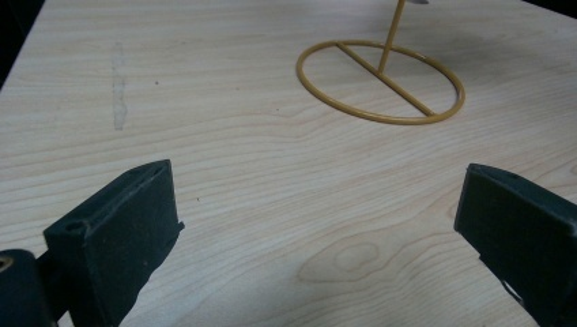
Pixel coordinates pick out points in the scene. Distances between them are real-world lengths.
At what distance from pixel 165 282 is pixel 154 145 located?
0.318ft

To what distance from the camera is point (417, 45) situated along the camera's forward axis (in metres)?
0.365

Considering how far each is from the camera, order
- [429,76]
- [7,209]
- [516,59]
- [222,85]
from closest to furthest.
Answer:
[7,209] → [222,85] → [429,76] → [516,59]

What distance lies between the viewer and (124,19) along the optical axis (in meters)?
0.343

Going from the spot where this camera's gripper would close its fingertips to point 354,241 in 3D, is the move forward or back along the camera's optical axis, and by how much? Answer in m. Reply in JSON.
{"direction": "forward", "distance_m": 0.041}

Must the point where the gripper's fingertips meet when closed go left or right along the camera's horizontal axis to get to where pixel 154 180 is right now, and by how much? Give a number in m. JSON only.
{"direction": "left", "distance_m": 0.044}

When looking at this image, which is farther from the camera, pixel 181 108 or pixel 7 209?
pixel 181 108

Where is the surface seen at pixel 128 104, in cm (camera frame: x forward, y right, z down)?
(22.3, -12.2, -4.5)

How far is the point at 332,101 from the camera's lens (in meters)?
0.247

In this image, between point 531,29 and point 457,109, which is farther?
point 531,29

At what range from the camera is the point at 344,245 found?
0.153 m

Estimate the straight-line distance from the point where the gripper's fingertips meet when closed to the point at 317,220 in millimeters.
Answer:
55

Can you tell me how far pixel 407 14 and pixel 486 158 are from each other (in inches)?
13.24

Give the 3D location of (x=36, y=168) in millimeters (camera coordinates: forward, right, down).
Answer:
(169, -146, 3)

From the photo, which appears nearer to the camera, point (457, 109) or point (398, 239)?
point (398, 239)

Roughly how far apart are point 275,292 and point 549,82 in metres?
0.377

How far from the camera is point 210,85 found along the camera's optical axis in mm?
256

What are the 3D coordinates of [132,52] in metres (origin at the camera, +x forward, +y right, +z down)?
(0.286, -0.152, -0.109)

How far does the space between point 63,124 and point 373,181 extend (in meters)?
0.211

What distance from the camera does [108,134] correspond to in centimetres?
19.7

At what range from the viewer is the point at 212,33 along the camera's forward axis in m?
0.340

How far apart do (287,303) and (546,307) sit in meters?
0.092

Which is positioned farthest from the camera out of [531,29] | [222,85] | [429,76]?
[531,29]

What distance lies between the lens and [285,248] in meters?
0.149

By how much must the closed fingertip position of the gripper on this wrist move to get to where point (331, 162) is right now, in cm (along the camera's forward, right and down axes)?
(8.3, 1.9, -0.8)

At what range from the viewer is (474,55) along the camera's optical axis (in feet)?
1.180

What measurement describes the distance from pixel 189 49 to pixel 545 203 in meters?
0.312
